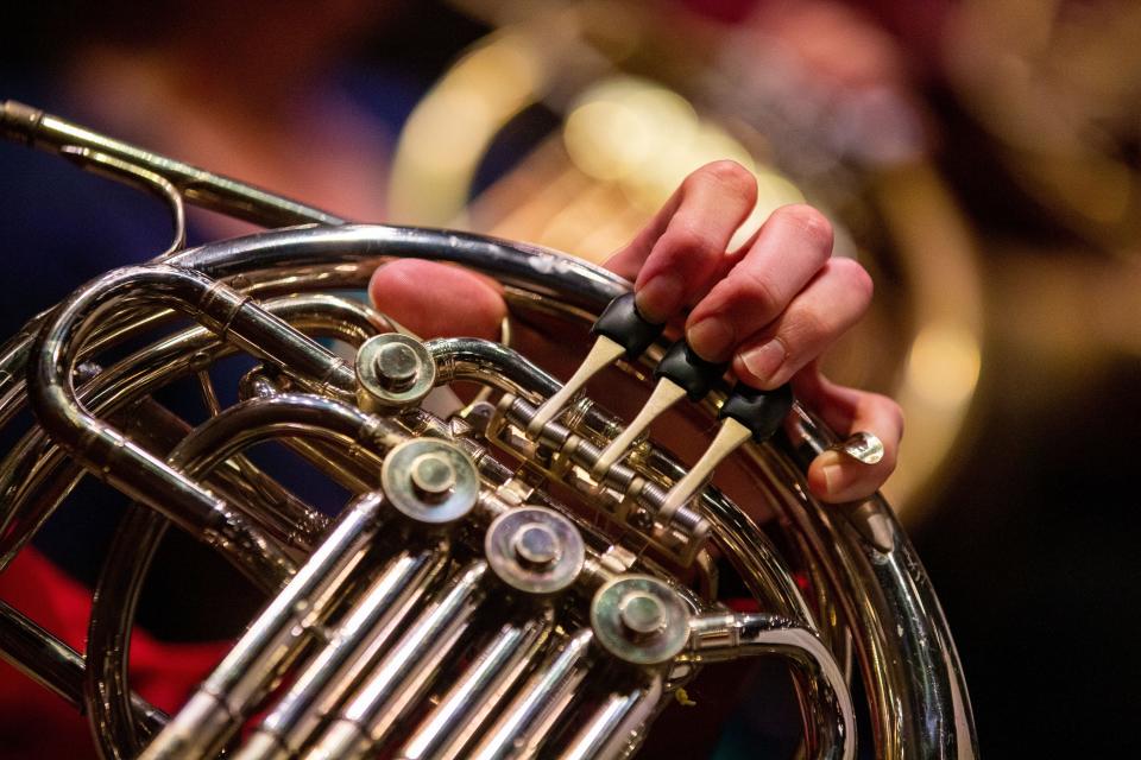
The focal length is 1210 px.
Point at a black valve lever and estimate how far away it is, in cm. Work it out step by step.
Pixel: (603, 353)
Edge pixels: (528, 434), (640, 314)
Apparent size = sqrt((640 - 528)**2 + (434 - 314)**2) = 164 px
True size ~ 5.5 cm
Depth = focal length * true size / apparent size = 1210 * 5.5 / 164 = 40.6 cm
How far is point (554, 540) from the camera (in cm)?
35.8
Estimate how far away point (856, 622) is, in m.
0.426
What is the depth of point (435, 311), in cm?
48.9
